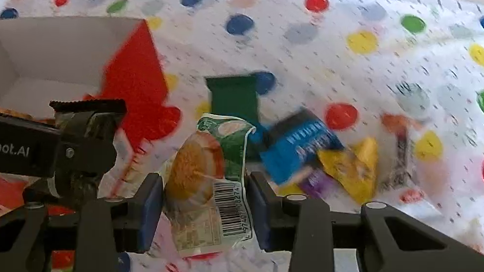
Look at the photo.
Query: Would you mind estimating how wide the green packet is?
Result: 2.9cm
Query: Determine whether the box @ x=22, y=65 or the green packet is closer to the camera.
Result: The green packet
